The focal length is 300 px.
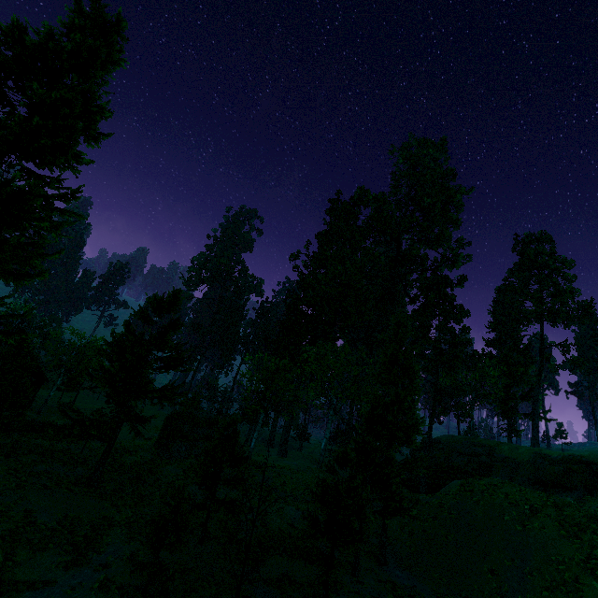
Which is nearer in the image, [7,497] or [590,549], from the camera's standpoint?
[590,549]

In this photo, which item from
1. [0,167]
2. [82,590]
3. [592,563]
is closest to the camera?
[82,590]

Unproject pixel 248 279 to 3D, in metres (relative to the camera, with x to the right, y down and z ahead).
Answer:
(-13.15, -4.94, 77.19)

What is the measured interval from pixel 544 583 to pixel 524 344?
166ft

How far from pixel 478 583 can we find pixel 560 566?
14.6 feet

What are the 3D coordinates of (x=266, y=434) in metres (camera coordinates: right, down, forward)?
(-7.53, 31.52, 69.81)

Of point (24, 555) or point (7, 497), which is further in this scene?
point (7, 497)

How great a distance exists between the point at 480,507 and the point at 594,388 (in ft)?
238

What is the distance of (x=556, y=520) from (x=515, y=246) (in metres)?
40.7

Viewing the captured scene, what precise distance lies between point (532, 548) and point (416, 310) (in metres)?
31.1

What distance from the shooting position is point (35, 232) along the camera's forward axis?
1298 cm

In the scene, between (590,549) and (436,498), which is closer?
(590,549)

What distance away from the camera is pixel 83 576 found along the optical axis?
11.9m

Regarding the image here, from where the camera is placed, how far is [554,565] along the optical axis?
14.2 meters

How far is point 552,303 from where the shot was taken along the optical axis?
37375 mm

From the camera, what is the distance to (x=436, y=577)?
698 inches

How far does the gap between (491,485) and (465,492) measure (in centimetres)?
170

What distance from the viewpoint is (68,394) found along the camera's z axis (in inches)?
2226

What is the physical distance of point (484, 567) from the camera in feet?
54.7

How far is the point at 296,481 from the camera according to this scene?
27234 mm

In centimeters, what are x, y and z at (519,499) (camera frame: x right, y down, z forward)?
(1332, 1213, 1809)

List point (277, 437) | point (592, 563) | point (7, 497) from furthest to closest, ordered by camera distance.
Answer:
point (277, 437) → point (7, 497) → point (592, 563)

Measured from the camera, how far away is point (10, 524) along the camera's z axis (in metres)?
14.4
